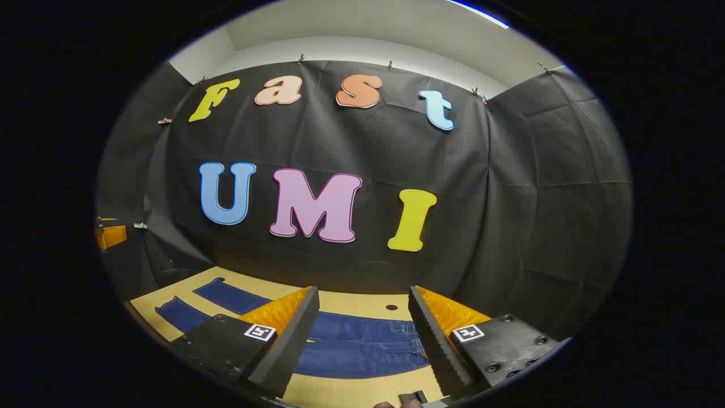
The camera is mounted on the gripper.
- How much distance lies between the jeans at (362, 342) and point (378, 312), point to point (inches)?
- 9.6 inches or so.
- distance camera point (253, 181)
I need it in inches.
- Close to 26.0 inches.
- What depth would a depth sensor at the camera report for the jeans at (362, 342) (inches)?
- The depth is 15.8 inches.
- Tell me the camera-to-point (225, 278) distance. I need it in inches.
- Somewhere near 24.5 inches.
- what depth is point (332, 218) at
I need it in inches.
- About 27.7 inches.
